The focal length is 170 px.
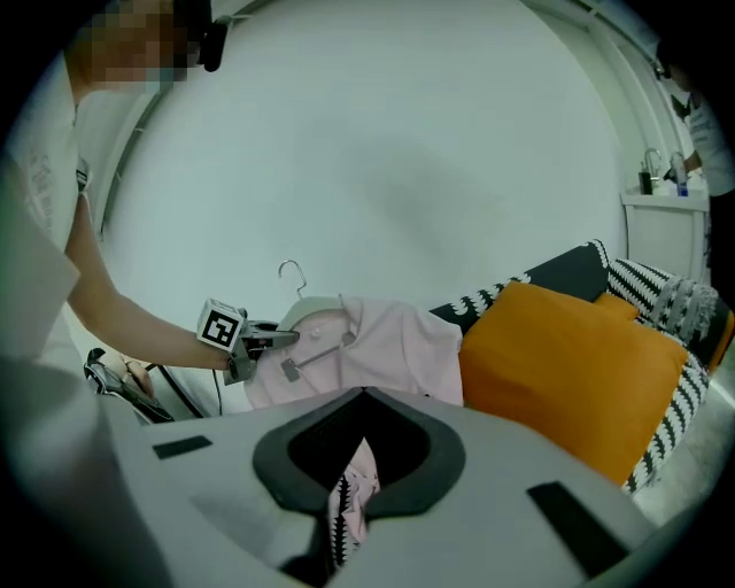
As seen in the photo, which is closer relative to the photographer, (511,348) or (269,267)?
(511,348)

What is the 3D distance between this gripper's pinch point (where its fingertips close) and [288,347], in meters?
0.30

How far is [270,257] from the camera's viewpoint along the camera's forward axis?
60.2 cm

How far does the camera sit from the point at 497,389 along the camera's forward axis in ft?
0.86

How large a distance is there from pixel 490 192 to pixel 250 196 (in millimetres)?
851

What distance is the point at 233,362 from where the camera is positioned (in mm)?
275

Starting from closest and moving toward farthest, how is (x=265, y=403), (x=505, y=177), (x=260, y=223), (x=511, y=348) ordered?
(x=511, y=348) < (x=265, y=403) < (x=505, y=177) < (x=260, y=223)

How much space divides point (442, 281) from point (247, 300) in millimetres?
776

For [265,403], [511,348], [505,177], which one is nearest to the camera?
[511,348]

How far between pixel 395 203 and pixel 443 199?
15.3 cm

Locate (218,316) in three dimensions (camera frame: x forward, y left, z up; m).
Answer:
(0.245, 0.251, -0.032)

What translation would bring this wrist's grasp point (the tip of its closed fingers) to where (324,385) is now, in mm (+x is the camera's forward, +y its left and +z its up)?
(251, 85, -143)

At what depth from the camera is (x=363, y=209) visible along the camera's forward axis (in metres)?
0.52

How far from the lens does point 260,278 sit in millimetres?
630

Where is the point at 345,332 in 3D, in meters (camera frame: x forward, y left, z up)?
(0.372, 0.045, -0.076)

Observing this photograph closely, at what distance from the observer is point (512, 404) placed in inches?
8.92

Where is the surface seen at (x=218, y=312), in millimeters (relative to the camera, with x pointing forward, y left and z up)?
(244, 250, -26)

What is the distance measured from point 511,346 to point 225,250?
993 millimetres

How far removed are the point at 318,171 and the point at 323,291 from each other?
16.32 inches

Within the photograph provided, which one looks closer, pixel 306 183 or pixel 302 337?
pixel 302 337

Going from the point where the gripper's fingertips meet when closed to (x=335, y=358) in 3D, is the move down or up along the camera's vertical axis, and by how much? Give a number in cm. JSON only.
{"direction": "down", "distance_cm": 8.1}

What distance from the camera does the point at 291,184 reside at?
20.36 inches

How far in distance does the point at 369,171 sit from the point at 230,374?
653mm

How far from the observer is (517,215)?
44.5 cm

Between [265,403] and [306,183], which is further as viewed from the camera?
[306,183]

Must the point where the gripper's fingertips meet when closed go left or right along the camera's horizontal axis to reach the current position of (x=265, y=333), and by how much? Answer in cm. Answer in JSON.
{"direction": "left", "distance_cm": 19.0}

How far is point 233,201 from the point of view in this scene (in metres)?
0.55
